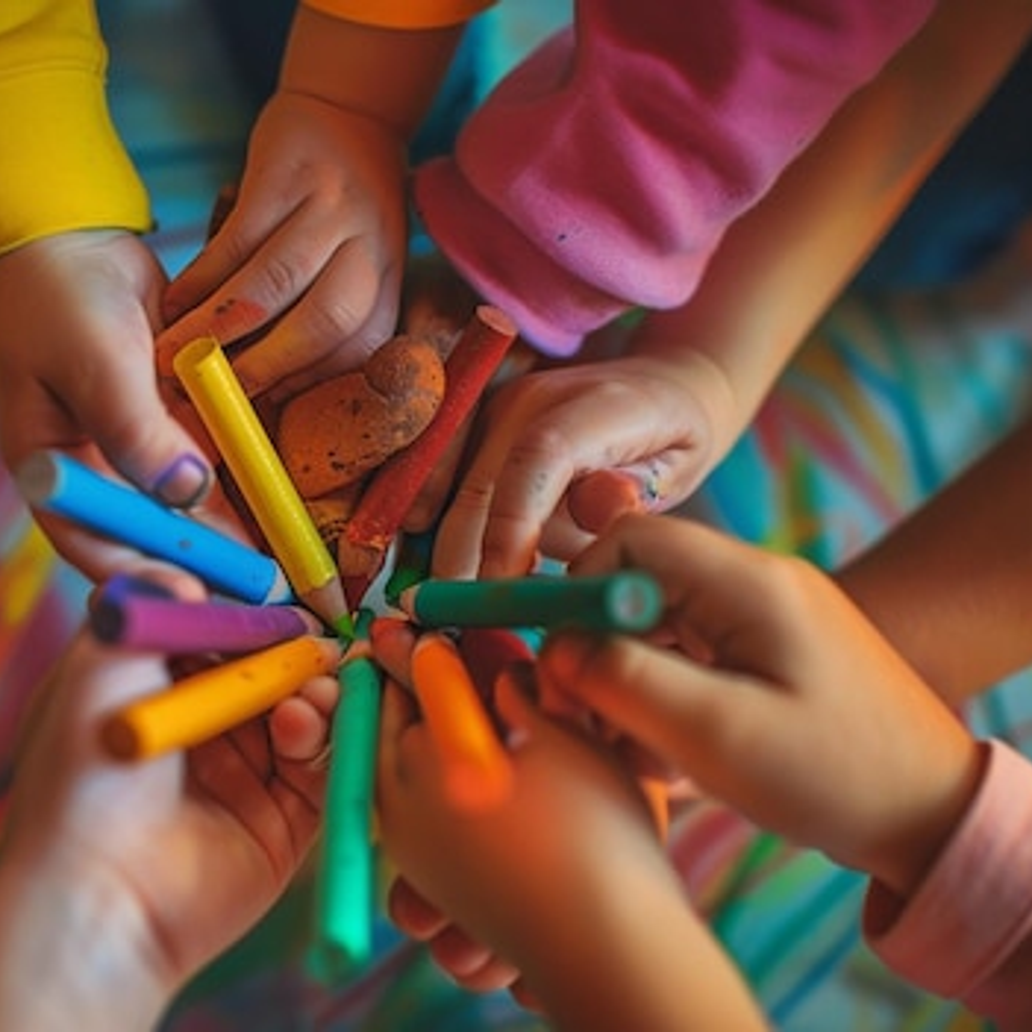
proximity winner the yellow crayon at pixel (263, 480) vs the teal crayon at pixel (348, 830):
the teal crayon
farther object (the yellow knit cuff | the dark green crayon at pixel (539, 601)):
the yellow knit cuff
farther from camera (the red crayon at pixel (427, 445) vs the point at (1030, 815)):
the red crayon at pixel (427, 445)
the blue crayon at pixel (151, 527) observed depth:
568 mm
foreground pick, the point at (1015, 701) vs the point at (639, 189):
the point at (639, 189)
